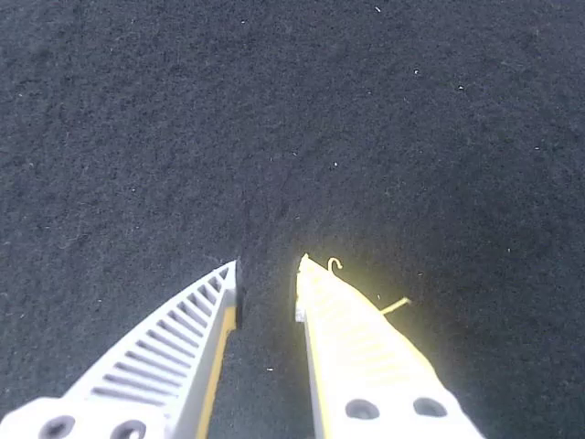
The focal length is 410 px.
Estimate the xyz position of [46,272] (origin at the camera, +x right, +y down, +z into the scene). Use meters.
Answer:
(-0.095, 0.024, 0.168)

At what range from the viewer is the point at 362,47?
218 mm

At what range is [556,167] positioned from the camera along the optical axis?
190 mm

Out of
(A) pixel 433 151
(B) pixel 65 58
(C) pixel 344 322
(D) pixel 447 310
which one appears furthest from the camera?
(B) pixel 65 58

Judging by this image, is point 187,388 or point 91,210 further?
point 91,210

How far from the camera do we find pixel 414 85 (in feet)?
0.683

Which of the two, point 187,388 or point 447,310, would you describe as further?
point 447,310

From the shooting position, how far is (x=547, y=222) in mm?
179

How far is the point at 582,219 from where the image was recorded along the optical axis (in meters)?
0.180

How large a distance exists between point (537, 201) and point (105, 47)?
8.70 inches

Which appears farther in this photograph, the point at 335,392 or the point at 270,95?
the point at 270,95

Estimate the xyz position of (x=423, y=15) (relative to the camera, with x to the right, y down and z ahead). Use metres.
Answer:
(0.077, -0.108, 0.228)

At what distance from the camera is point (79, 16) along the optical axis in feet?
0.739

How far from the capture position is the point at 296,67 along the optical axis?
212 mm

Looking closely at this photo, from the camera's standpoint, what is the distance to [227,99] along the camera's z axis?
8.02 inches

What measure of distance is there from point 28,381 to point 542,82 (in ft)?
0.865

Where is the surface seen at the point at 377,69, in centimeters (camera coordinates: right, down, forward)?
(4.8, -7.3, 21.2)

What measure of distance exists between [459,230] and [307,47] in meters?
0.120

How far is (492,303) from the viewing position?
0.165m

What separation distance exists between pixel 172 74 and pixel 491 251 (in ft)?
0.556

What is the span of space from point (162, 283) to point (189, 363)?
0.081 m

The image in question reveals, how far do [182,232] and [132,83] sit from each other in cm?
8.5

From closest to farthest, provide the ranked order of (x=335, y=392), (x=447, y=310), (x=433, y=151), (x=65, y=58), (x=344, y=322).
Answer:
(x=335, y=392)
(x=344, y=322)
(x=447, y=310)
(x=433, y=151)
(x=65, y=58)
